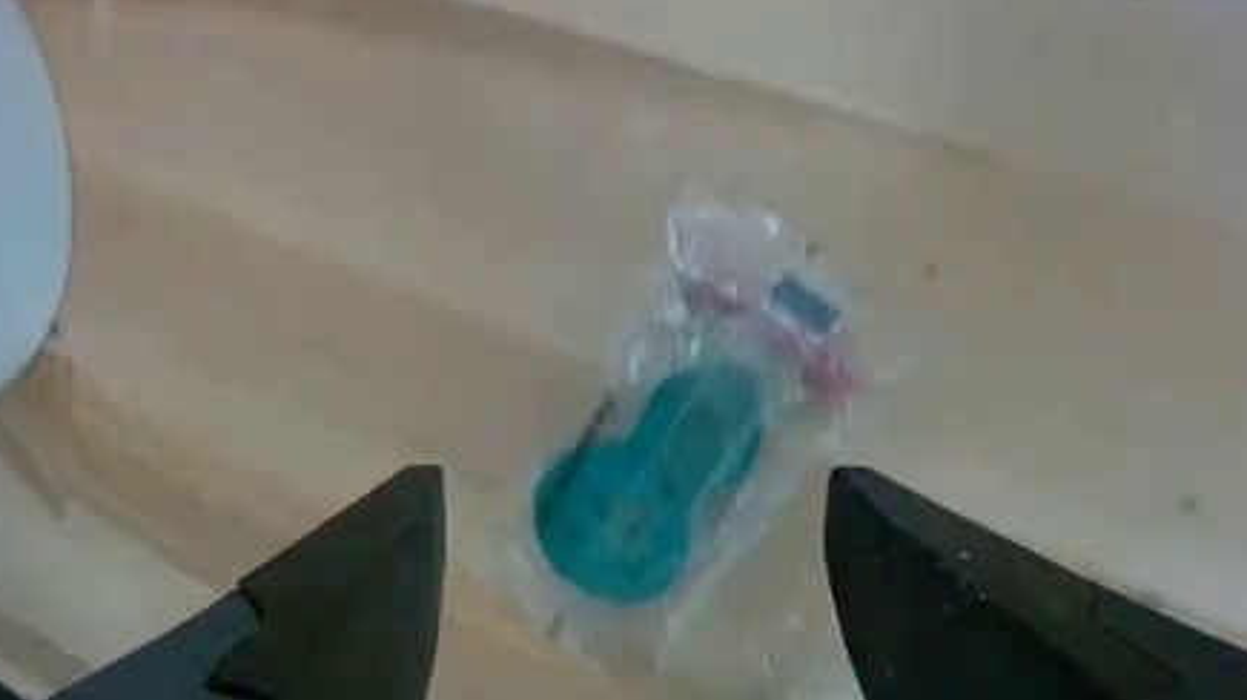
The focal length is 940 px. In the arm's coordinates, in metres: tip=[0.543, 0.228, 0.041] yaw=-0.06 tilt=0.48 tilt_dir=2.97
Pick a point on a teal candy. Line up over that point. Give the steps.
Teal candy: pixel (623, 492)
Spot straight below the gripper: (735, 441)
Gap right in the picture ~ -0.015 m
Gap up in the picture ~ -0.010 m
Picture right, in the arm's axes = (cos(yaw), sin(yaw)) = (cos(-0.06), sin(-0.06)) = (0.998, -0.060)
Picture up, in the arm's axes = (-sin(yaw), cos(yaw)) = (0.060, 0.998)
Move = gap right * picture right + gap up * picture up = -0.015 * (0.998, -0.060) + (-0.010) * (0.060, 0.998) = (-0.016, -0.009) m
New position = tip + move = (0.543, 0.228) + (-0.016, -0.009) = (0.527, 0.219) m
Length of the move = sqrt((-0.016)**2 + (-0.009)**2) = 0.018 m
Lined up to begin with (within 0.02 m)? 0.018 < 0.02, so yes
